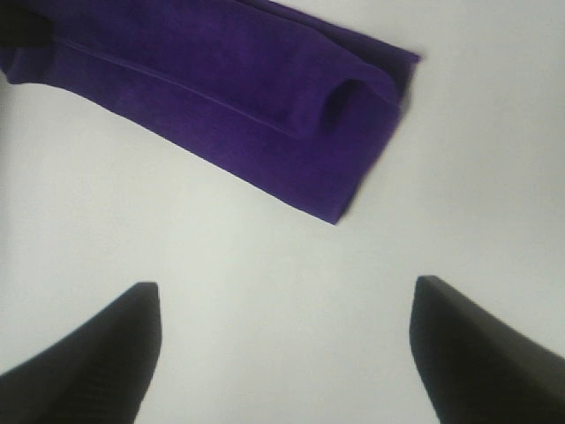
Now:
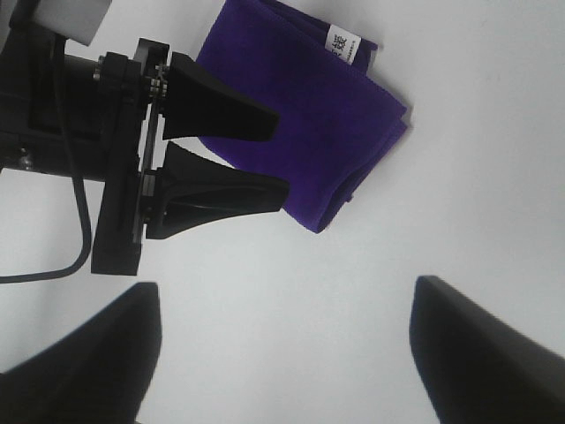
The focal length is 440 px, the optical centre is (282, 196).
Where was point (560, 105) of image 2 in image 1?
[542, 83]
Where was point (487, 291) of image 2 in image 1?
[461, 284]
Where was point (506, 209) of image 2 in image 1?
[482, 198]
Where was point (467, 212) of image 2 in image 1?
[440, 201]
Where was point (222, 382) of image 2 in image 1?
[184, 380]
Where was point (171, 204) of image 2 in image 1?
moved
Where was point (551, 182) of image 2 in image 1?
[530, 168]
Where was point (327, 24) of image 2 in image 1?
out of view
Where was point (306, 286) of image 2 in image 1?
[270, 280]
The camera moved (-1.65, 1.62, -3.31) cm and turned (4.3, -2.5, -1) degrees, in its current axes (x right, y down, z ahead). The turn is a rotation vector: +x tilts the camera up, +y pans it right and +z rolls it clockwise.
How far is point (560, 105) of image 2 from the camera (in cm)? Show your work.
Same point in image 1: (542, 83)
Lens distortion: small
Corrected for the turn = (542, 83) rotated by (-4.3, 2.5, 1) degrees = (566, 120)
Parallax in y = 120 - 105 = 15 px
Pixels from centre = 120 - 196 = -76 px
Depth = (focal length * move down - pixels from centre * move ahead) / parallax = (440 * 1.62 - (-76) * (-3.31)) / 15 = (712.8 - 251.56) / 15 = 461.24 / 15 = 30.7 cm
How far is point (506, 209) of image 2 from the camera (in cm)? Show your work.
Same point in image 1: (482, 198)
Lens distortion: small
Corrected for the turn = (482, 198) rotated by (-4.3, 2.5, 1) degrees = (506, 235)
Parallax in y = 235 - 209 = 26 px
Pixels from centre = 235 - 196 = 39 px
Depth = (focal length * move down - pixels from centre * move ahead) / parallax = (440 * 1.62 - 39 * (-3.31)) / 26 = (712.8 - (-129.09)) / 26 = 841.89 / 26 = 32.4 cm
